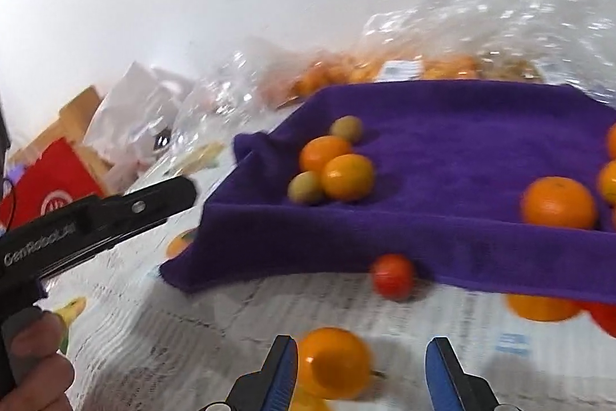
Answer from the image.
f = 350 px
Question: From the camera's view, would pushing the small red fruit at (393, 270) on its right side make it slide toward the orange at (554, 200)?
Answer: No.

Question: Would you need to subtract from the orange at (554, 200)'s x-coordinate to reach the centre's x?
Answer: Yes.

